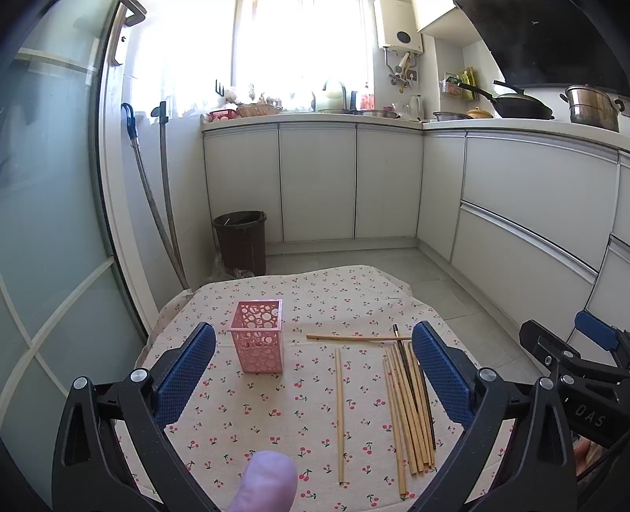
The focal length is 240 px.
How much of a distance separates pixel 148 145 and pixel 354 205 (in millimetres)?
1054

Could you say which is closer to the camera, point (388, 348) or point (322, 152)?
point (388, 348)

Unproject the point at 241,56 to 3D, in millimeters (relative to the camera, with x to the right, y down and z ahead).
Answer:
(-592, -1617, 1383)

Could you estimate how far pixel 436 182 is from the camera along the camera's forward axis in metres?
1.13

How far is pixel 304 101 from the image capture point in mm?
1544

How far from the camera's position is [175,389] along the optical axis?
0.221 ft

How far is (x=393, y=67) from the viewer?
1372 mm

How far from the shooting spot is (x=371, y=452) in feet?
0.75

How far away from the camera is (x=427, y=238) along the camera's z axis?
4.239 feet

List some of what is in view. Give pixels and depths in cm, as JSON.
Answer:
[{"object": "dark waste bin", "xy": [242, 240], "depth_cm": 103.2}, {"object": "cherry-print cloth", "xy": [276, 402], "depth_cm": 30.8}, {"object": "pink perforated holder", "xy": [260, 338], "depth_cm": 32.5}]

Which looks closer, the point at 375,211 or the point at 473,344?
the point at 473,344

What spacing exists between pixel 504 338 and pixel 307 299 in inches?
31.24

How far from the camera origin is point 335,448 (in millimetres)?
238

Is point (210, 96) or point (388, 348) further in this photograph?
point (210, 96)

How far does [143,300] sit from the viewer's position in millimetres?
427

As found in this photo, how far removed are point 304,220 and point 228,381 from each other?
1067 millimetres

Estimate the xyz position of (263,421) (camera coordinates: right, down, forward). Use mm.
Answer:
(-72, 228, 277)

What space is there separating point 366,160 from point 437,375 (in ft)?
4.20
